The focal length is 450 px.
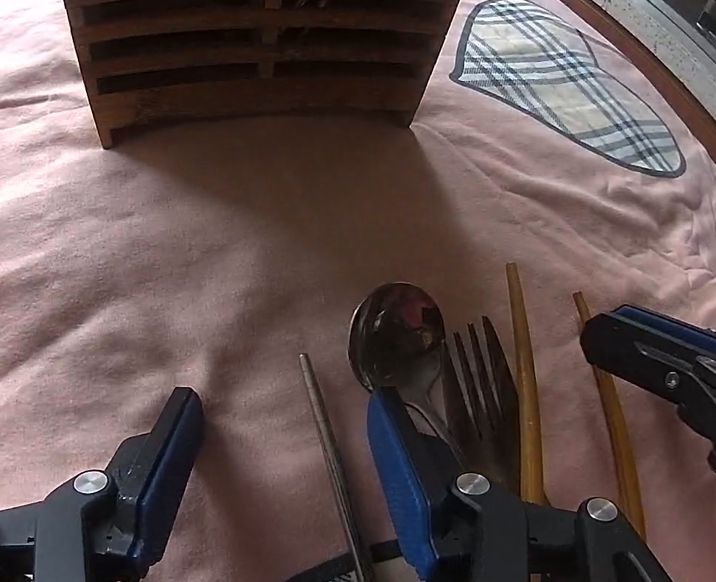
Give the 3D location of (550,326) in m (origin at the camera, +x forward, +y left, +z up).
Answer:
(0.162, -0.074, -0.013)

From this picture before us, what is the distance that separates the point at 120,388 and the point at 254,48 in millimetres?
125

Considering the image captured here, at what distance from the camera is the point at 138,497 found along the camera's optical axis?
7.1 centimetres

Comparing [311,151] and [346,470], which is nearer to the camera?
[346,470]

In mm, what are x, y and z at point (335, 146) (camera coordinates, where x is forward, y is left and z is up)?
(181, 8, 60)

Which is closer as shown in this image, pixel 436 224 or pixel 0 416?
pixel 0 416

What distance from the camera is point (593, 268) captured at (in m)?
0.184

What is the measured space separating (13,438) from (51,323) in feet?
0.126

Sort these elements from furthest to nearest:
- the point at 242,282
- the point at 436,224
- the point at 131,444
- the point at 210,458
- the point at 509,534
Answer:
the point at 436,224
the point at 242,282
the point at 210,458
the point at 131,444
the point at 509,534

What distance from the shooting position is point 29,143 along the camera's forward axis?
14.7cm

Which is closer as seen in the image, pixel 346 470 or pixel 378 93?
pixel 346 470

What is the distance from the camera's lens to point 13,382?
0.340 ft

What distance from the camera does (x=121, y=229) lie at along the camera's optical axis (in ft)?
0.453

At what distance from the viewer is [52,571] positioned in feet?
0.156

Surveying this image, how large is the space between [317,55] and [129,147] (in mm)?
82

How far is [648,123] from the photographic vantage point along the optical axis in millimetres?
274

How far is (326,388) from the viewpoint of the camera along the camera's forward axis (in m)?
0.130

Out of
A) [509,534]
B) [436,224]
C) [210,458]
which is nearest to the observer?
[509,534]

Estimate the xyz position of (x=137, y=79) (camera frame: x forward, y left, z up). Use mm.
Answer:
(140, 79, 79)

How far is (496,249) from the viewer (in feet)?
0.572

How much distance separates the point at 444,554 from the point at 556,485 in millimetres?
85

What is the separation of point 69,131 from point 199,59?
6.9cm

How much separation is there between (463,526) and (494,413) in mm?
66
